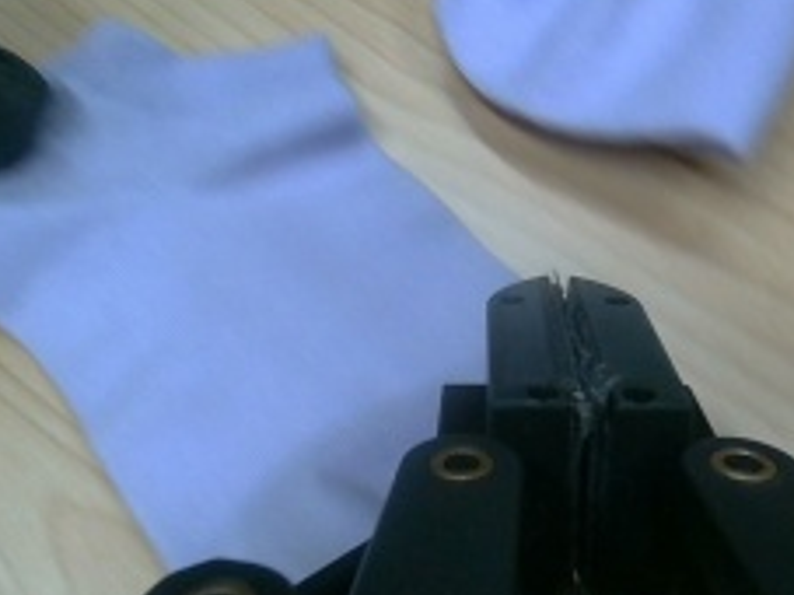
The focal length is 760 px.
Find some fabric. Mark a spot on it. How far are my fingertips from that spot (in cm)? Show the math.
Where the fingertips would meet: pixel (541, 355), depth ≈ 11.2 cm
Fabric: pixel (239, 285), depth ≈ 15.4 cm
Forward = object depth − fingertip depth = 15.4 − 11.2 = 4.2 cm
Right of the fingertips ≈ -5.8 cm
Down from the fingertips ≈ -1.2 cm
Total distance = √(forward² + right² + down²) = √(4.2² + (-5.8)² + (-1.2)²) = 7.3 cm
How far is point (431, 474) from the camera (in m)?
0.070
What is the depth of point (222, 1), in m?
0.193
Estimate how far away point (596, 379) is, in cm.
8.2
